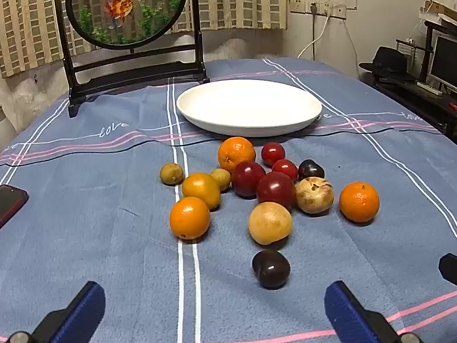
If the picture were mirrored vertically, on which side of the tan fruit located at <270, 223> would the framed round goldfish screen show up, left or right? left
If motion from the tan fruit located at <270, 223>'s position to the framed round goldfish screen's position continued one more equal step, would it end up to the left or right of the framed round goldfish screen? left
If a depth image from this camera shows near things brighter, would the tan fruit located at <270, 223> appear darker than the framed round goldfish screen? no
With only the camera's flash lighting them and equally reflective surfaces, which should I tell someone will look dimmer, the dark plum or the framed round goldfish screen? the framed round goldfish screen
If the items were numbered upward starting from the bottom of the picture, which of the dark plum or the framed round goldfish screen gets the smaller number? the dark plum
